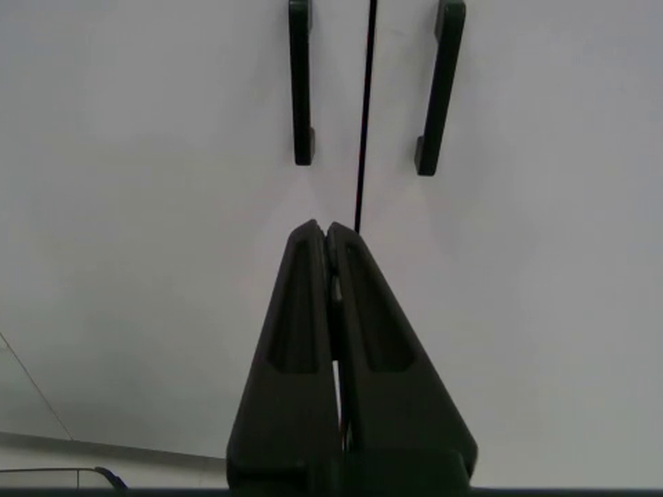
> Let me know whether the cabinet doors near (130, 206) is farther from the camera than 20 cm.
Yes.
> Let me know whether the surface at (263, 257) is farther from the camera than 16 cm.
Yes.
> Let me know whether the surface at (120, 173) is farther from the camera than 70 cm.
No.
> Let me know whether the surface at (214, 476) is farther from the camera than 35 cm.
Yes.
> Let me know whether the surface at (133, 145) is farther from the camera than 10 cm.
Yes.
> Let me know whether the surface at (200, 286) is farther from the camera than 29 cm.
Yes.
